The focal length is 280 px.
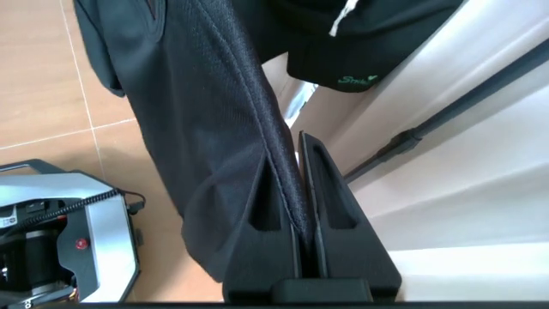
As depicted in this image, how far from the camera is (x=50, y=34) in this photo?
122.6cm

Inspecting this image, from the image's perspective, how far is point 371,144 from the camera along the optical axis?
0.884 metres

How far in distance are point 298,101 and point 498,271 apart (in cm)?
83.6

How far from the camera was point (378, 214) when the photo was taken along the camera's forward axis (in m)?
0.970

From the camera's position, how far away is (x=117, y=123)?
1.159 metres

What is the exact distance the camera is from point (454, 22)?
499 millimetres

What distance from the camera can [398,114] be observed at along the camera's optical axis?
73.5 centimetres

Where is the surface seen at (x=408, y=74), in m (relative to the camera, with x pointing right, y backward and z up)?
(0.308, -0.615, 0.179)

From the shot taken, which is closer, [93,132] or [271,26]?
[271,26]

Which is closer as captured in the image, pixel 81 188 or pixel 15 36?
pixel 81 188

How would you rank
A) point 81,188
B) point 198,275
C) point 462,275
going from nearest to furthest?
1. point 462,275
2. point 81,188
3. point 198,275

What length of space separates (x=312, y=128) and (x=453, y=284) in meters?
0.672

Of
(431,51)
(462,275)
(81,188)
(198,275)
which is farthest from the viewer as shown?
(198,275)

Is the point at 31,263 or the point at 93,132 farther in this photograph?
the point at 93,132

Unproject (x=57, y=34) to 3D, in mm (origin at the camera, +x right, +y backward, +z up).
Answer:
(-968, -1235, 539)

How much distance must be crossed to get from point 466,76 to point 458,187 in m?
0.263

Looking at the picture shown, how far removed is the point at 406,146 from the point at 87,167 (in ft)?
3.669

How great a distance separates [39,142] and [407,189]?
1.306 metres

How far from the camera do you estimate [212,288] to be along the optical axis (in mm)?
1027

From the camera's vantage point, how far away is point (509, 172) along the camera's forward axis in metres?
0.553

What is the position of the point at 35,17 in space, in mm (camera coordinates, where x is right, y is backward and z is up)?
(-1066, -1238, 617)

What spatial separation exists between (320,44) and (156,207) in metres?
0.861

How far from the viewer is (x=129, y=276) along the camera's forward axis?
0.777m
